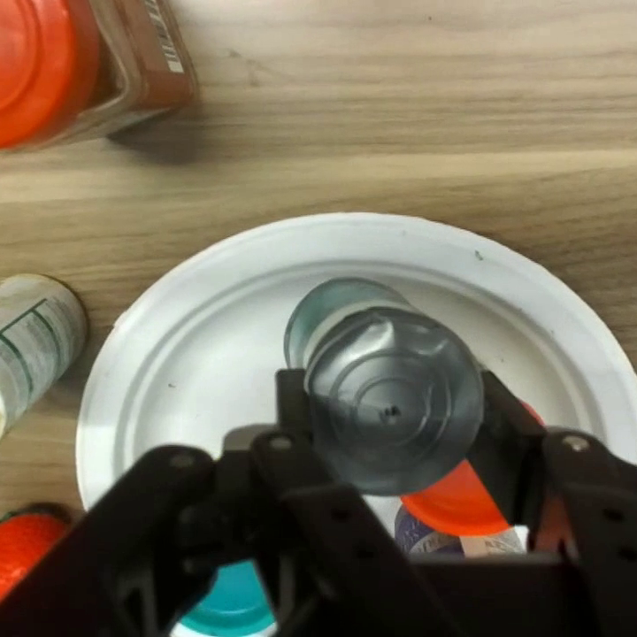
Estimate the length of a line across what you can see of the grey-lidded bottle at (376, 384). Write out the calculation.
Real span: about 3.8 cm
Edge pixels: (313, 405), (472, 353)
Apparent span = sqrt((472 - 313)^2 + (405 - 353)^2) = 167 px
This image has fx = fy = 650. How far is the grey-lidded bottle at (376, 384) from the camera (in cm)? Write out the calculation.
Distance = focal length * real span / apparent span = 650 * 3.8 / 167 = 14.8 cm
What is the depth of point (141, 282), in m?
0.253
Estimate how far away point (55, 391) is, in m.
0.273
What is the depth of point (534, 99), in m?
0.218
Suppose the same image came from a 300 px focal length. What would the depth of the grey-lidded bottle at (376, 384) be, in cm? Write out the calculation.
Distance = focal length * real span / apparent span = 300 * 3.8 / 167 = 6.8 cm
